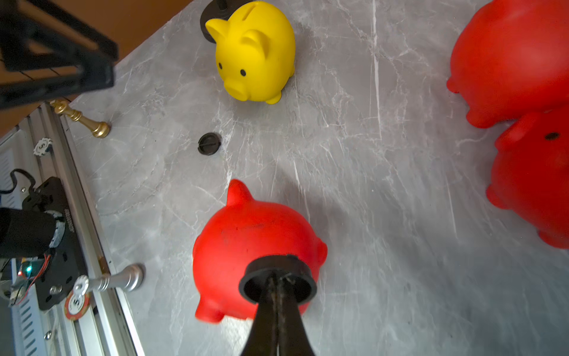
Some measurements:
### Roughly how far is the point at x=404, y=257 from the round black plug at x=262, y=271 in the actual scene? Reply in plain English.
The distance separating the point at x=404, y=257 and the round black plug at x=262, y=271 is roughly 19 centimetres.

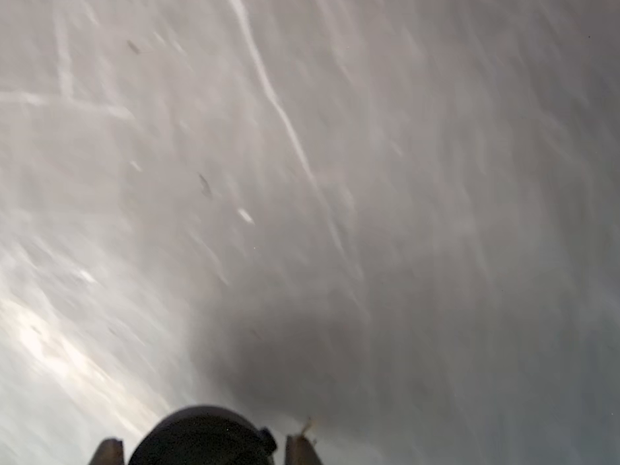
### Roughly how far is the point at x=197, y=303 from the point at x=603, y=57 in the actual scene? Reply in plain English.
The distance separating the point at x=197, y=303 and the point at x=603, y=57 is roughly 13 centimetres.

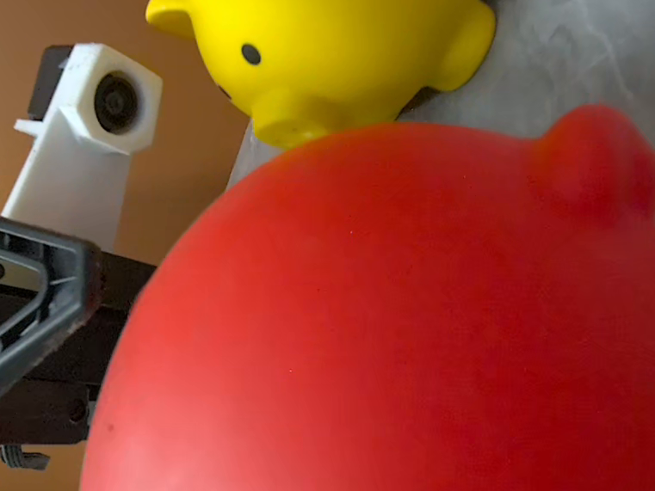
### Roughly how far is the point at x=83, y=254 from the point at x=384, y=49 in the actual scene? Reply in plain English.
The distance separating the point at x=83, y=254 and the point at x=384, y=49 is roughly 12 centimetres.

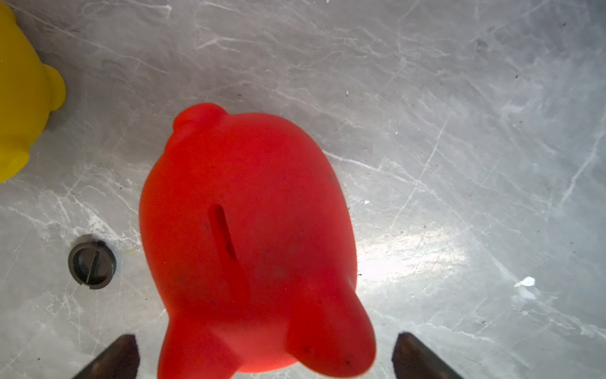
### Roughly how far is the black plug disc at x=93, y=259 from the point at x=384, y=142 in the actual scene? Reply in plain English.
The distance separating the black plug disc at x=93, y=259 and the point at x=384, y=142 is roughly 22 centimetres.

